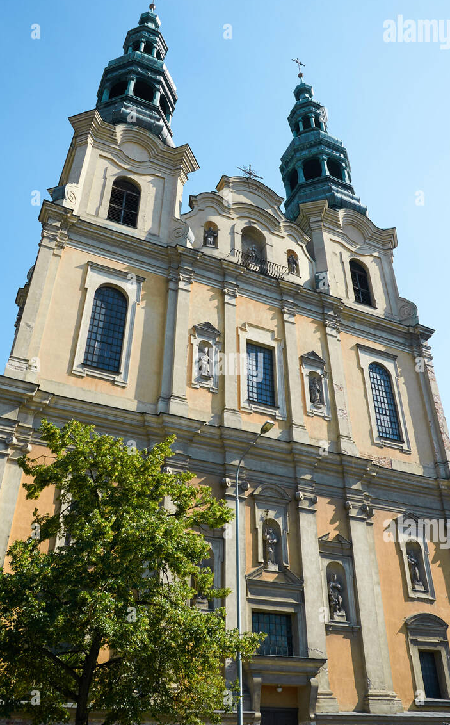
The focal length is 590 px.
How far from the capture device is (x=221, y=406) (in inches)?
845

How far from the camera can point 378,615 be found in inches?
763

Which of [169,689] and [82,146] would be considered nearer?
[169,689]

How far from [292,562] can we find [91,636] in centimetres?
835

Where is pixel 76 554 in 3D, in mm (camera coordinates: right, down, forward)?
(-2943, 3810, 11529)

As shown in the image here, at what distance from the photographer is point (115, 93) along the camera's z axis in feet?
109

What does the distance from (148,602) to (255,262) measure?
1798 centimetres

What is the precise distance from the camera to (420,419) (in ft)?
86.4

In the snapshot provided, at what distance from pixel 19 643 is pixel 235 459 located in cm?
1045

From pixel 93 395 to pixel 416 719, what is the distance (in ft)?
47.4

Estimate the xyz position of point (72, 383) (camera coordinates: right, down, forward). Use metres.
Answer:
(-4.98, 0.71, 19.34)

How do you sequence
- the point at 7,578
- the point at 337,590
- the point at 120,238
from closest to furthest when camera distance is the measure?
the point at 7,578 → the point at 337,590 → the point at 120,238

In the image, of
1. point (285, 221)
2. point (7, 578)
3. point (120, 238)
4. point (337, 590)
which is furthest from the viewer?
point (285, 221)

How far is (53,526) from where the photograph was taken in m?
12.6

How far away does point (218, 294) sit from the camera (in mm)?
24396

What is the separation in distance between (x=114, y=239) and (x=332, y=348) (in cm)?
1014

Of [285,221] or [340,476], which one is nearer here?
[340,476]

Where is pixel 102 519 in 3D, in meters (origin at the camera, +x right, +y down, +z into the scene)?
(-2.47, 3.18, 11.80)

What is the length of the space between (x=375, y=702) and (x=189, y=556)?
9.72m

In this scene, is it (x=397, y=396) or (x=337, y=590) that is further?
(x=397, y=396)

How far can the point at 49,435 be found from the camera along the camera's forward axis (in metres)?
13.1

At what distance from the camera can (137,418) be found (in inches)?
759

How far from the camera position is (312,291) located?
2657 centimetres
